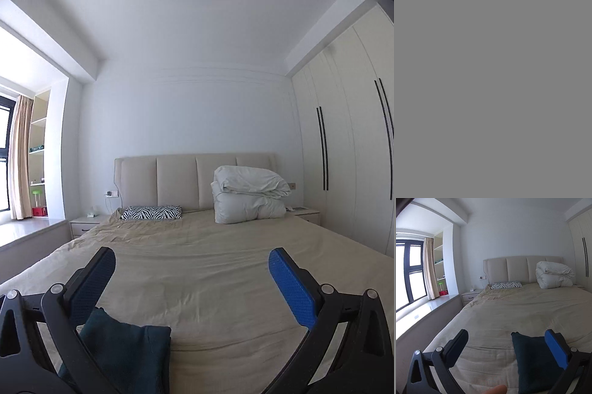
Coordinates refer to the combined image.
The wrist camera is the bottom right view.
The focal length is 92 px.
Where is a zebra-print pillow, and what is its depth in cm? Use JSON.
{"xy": [507, 285], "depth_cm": 173.9}
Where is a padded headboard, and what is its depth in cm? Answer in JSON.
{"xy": [521, 269], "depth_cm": 186.7}
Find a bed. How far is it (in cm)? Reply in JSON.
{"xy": [521, 312], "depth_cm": 74.5}
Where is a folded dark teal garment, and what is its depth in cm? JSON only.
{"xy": [533, 356], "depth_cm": 30.8}
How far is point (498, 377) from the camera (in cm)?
25.4
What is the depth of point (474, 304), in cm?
105.0
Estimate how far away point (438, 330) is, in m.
1.158
